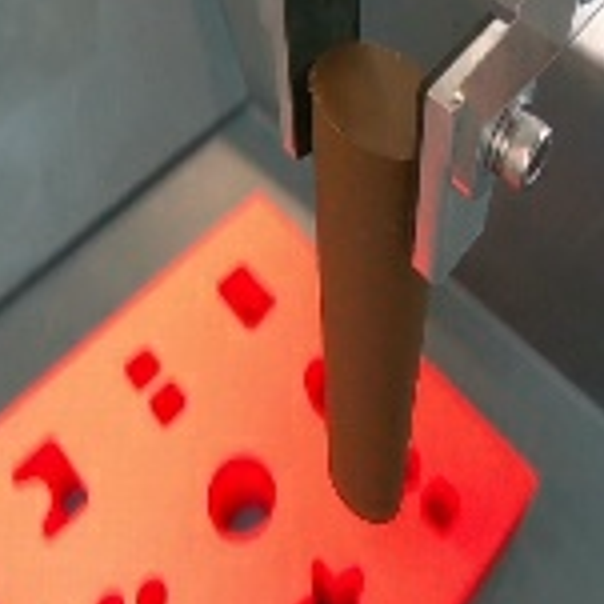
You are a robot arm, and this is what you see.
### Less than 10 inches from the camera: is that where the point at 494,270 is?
no

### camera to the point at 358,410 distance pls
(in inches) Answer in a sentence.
Along the camera's viewing axis, the point at 358,410 is 7.6 inches out.

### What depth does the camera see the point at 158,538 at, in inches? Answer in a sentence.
By my estimate, the point at 158,538 is 12.5 inches from the camera.

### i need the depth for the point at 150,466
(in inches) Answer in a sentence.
From the viewpoint of this photo, the point at 150,466 is 13.3 inches away.

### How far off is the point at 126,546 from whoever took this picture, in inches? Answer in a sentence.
From the lens, the point at 126,546 is about 12.5 inches away.

